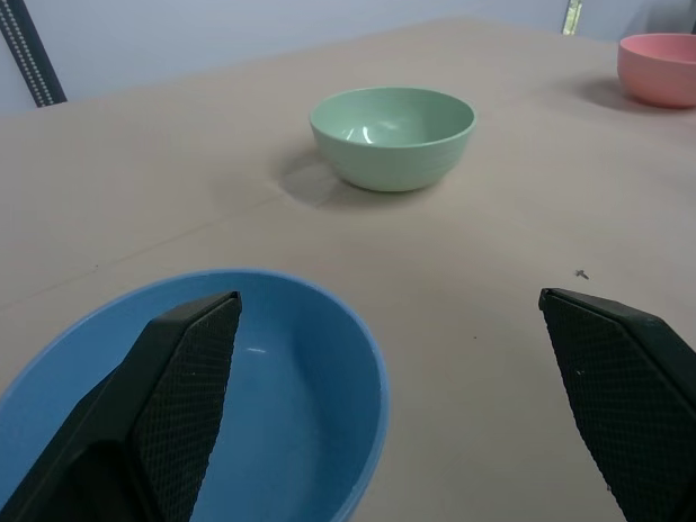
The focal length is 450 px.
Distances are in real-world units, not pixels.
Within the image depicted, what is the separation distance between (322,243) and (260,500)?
0.170 m

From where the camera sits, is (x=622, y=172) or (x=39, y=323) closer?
(x=39, y=323)

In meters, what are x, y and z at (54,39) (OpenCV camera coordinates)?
(-0.449, -0.340, 0.678)

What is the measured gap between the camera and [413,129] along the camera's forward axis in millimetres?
406

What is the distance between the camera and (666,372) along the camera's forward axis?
6.5 cm

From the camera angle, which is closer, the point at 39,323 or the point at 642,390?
the point at 642,390

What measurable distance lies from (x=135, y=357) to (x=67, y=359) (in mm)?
148

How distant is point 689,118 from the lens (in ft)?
1.480

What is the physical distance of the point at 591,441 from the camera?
81mm

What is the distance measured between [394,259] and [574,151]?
229 millimetres

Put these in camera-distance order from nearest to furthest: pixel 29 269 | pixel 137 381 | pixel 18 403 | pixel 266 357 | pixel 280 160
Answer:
pixel 137 381 < pixel 18 403 < pixel 266 357 < pixel 29 269 < pixel 280 160

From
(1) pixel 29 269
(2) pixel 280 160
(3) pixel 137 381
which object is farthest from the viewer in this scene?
(2) pixel 280 160

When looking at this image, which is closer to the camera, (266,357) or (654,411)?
(654,411)

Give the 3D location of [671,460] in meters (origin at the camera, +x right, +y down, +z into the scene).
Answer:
(0.047, 0.029, 0.063)

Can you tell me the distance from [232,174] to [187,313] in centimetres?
32.6

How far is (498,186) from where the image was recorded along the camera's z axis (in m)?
0.348

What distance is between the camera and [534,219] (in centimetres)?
31.2

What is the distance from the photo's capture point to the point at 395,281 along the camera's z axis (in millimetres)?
266

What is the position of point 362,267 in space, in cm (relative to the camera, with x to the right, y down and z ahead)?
(0.9, 0.4, 27.9)

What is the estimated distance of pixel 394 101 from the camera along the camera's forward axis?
1.342 feet

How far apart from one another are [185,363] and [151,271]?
9.40 inches

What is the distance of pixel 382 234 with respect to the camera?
30.6 centimetres
